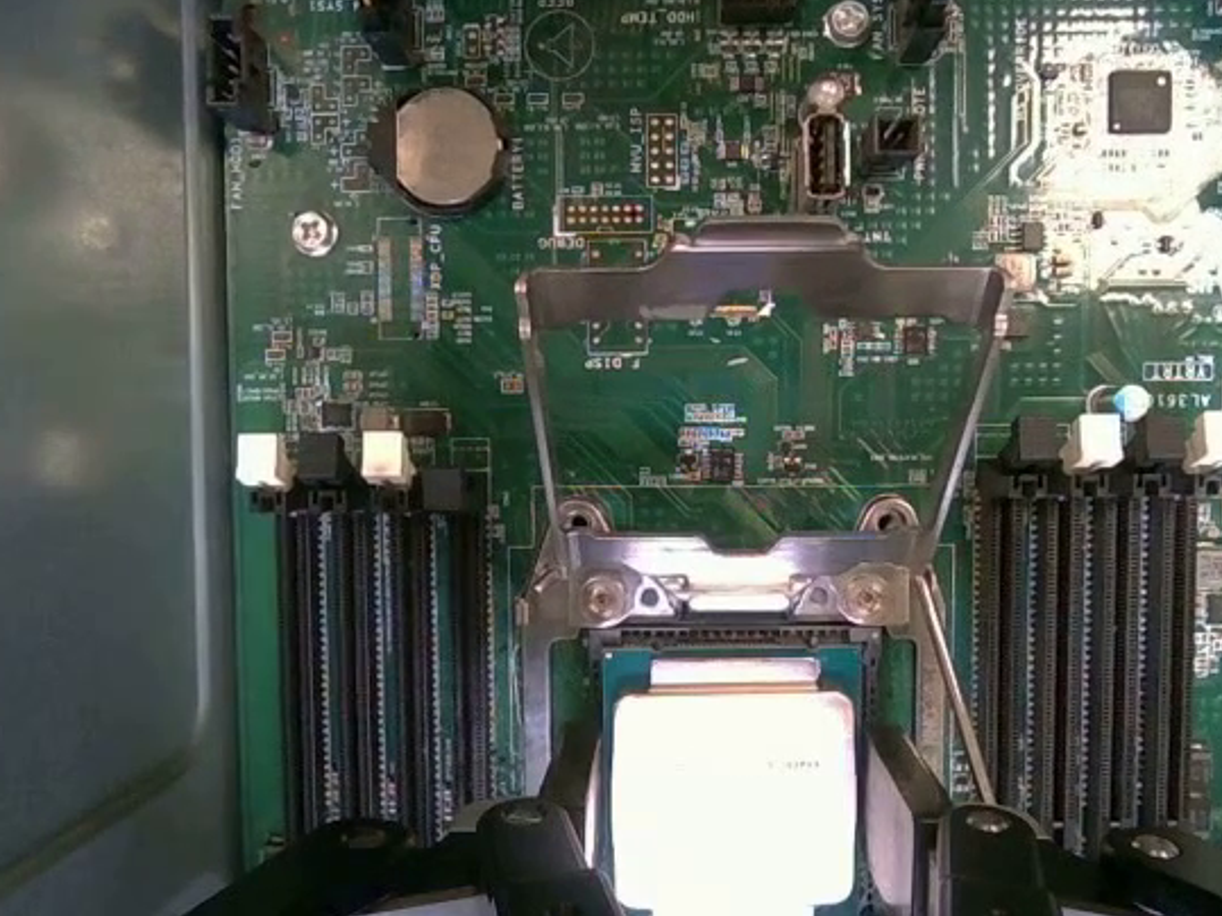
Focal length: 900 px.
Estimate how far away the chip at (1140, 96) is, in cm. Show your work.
Real size ≈ 1.1 cm
Opposite edges: (1140, 71), (1140, 134)
Size in the image = 134 − 71 = 63 px
Distance from the camera = focal length × real size ÷ size in the image = 900 × 1.1 ÷ 63 = 15.7 cm
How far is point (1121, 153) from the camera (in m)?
0.155
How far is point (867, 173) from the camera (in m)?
0.154
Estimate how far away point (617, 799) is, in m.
0.151
